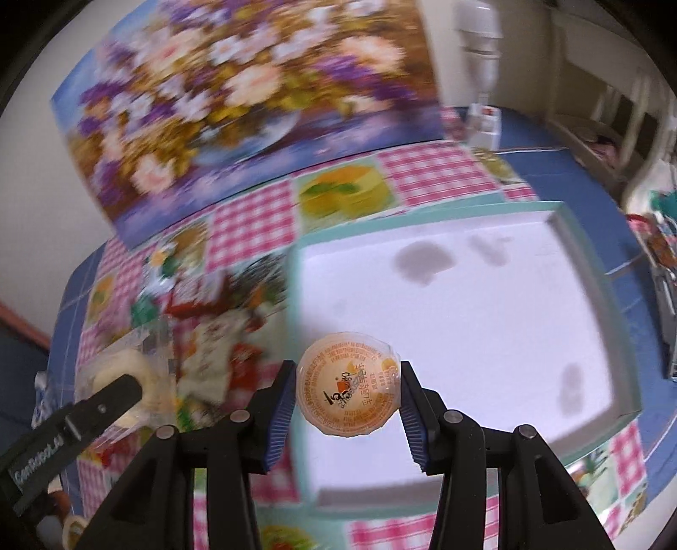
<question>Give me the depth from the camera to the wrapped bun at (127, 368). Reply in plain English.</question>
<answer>The wrapped bun at (127, 368) sits about 12.5 centimetres away.</answer>
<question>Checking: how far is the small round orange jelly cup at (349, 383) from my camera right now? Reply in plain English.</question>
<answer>Somewhere near 11.1 centimetres.</answer>
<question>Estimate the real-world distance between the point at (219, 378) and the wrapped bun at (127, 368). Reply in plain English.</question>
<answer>It comes to 9.1 centimetres.</answer>
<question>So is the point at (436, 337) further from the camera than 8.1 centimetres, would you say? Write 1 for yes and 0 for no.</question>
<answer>1</answer>
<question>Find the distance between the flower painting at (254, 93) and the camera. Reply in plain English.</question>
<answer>Roughly 24.8 centimetres.</answer>
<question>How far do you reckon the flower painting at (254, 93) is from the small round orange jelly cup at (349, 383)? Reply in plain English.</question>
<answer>The distance is about 35.6 centimetres.</answer>
